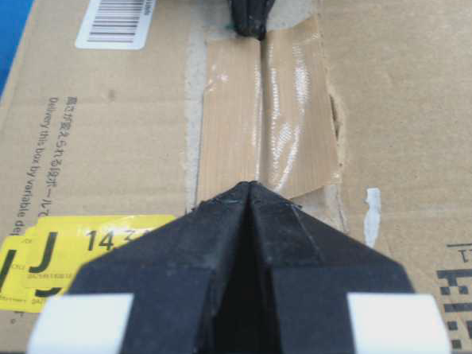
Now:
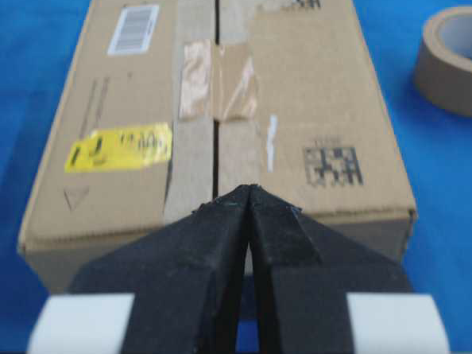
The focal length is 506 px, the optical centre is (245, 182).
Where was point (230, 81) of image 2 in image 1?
[285, 103]
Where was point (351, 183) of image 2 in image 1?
out of view
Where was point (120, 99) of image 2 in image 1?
[93, 144]
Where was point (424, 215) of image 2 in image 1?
out of view
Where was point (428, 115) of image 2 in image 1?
out of view
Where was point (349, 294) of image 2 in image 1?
on the gripper
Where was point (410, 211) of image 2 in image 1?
out of view
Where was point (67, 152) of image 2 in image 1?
out of view
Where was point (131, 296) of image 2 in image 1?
on the gripper
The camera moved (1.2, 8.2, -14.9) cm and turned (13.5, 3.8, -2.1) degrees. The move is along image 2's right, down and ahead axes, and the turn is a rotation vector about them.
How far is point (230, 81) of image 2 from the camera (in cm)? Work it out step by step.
Match in image 1: (285, 103)
Lens distortion: small
Corrected for the turn = (285, 103) rotated by (-13.5, -3.8, 2.1) degrees = (252, 224)
Disparity in y = 224 - 81 = 143 px
Pixels from centre = 224 - 182 = 42 px
Depth = (focal length · move down - pixels from centre · move ahead) / disparity = (506 · 8.2 - 42 · (-14.9)) / 143 = (4149.2 - (-625.8)) / 143 = 4775 / 143 = 33.4 cm
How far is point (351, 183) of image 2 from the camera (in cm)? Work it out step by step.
Match in image 1: out of view, so can't triangulate
Depth ≈ 27.2 cm
